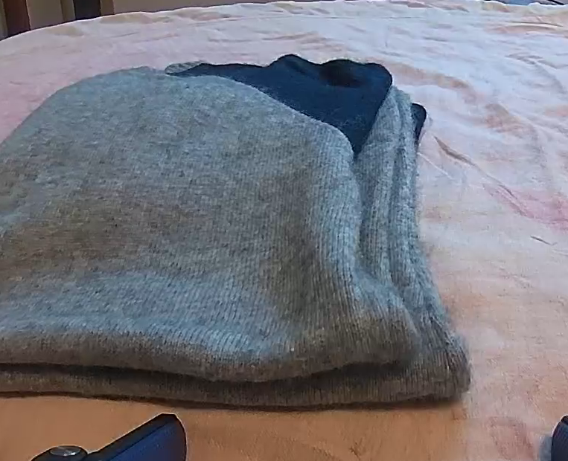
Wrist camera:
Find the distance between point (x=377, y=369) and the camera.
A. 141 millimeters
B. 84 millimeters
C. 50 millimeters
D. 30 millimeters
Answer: A
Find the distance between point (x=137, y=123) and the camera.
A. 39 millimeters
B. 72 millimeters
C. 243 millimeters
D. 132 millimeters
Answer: C
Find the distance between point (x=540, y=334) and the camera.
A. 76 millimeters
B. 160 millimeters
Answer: B
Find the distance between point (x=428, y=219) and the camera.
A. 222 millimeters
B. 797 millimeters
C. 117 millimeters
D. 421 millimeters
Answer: A
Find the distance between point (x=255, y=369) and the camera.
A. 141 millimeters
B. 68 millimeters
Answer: A
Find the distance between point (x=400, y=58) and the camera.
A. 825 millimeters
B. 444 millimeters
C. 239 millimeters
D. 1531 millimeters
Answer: B
